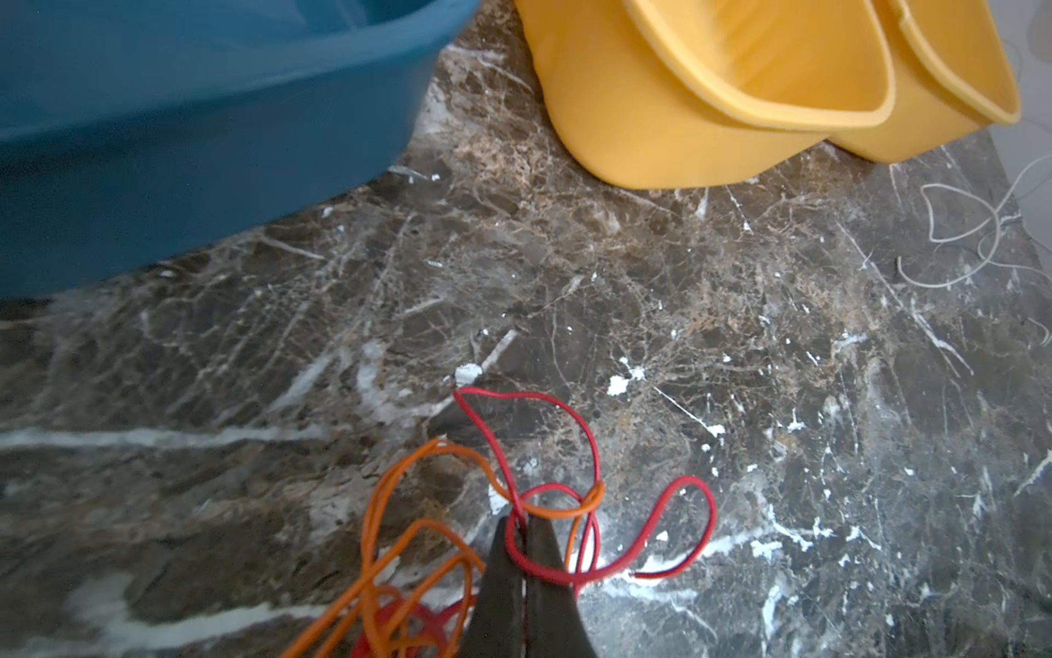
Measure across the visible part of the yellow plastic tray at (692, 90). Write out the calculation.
Physical size ≈ 15.1 cm
Edges: (544, 94), (893, 94)
Size in pixels = 893 − 544 = 349 px
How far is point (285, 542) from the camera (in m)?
0.10
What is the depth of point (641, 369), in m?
0.16
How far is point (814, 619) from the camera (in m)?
0.17
